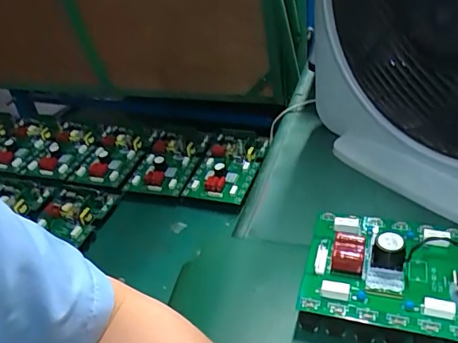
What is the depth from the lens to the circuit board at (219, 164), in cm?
100.7
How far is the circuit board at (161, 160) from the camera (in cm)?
104.4
